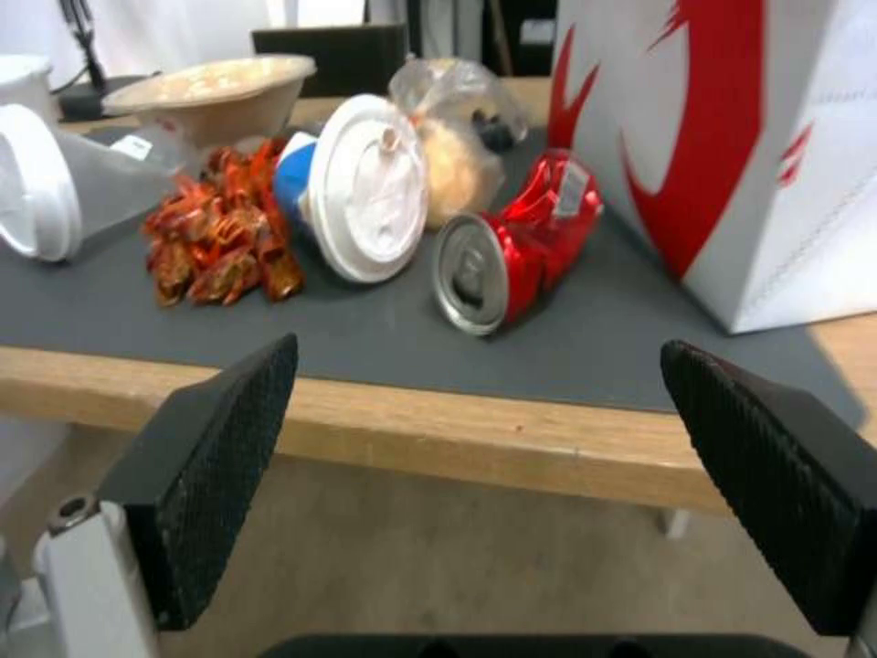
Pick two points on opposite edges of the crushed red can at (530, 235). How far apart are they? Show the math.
Actual span ≈ 13.2 cm
Edges: (438, 305), (597, 185)
Span in the image = √((597 − 438)² + (305 − 185)²) = 199 px
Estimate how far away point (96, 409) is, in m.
0.257
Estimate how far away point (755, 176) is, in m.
0.222
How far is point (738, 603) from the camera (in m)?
0.926
